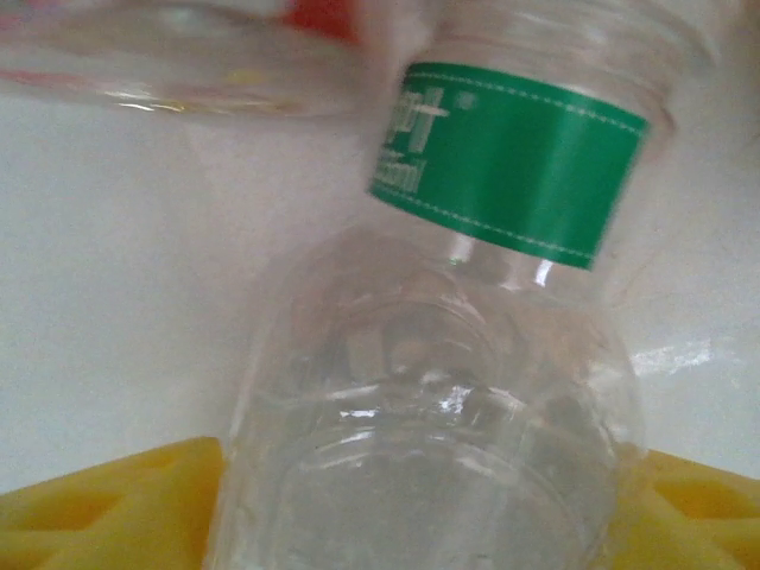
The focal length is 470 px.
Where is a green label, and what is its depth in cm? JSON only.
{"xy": [518, 163], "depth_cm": 7.6}
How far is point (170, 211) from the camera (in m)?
0.11
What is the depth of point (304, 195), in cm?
10.3
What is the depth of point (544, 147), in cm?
7.6
